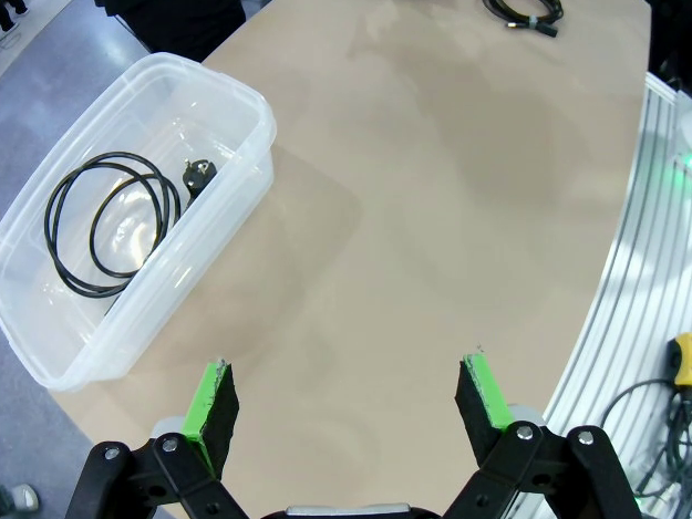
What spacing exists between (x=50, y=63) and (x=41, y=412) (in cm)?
210.7

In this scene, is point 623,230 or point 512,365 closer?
point 512,365

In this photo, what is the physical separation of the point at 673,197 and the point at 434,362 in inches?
24.30

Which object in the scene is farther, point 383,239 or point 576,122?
point 576,122

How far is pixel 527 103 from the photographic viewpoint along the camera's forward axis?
46.7cm

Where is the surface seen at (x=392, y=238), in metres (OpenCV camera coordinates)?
(0.048, -0.022, 0.414)

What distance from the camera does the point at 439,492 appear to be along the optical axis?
0.331 metres

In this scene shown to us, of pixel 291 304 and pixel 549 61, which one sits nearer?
pixel 291 304

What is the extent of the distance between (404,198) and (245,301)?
200 mm

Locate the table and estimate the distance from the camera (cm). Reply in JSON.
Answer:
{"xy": [437, 217], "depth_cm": 41.9}

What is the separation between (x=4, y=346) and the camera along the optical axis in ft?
4.298

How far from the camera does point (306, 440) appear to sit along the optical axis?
1.157 feet

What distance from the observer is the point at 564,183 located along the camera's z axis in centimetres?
42.8

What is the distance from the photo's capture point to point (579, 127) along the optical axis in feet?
1.492

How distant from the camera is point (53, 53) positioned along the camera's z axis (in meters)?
1.894

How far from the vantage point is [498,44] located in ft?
1.656

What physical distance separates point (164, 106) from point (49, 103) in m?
2.099

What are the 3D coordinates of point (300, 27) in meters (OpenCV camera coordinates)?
(-0.068, -0.347, 0.527)
